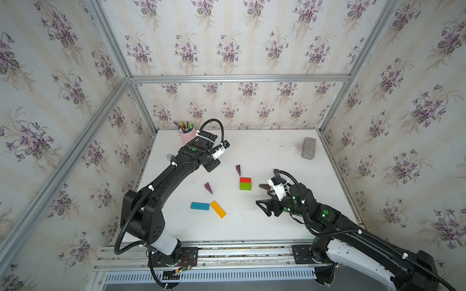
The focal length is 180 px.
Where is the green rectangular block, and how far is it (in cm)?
(243, 186), 93.9 cm
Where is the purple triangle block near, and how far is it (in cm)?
(207, 186), 93.1 cm
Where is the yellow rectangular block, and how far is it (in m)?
(218, 209), 0.880 m
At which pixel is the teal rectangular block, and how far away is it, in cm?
(205, 206), 88.5 cm
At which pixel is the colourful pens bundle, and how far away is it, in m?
(186, 127), 1.091 m
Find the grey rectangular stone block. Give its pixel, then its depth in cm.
(308, 149), 108.5 cm
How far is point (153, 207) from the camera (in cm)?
41.6
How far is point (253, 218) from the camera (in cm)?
84.5
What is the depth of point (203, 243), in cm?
79.5
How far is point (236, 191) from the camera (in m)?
0.937
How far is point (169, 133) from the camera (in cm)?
121.1
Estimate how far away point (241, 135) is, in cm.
120.7
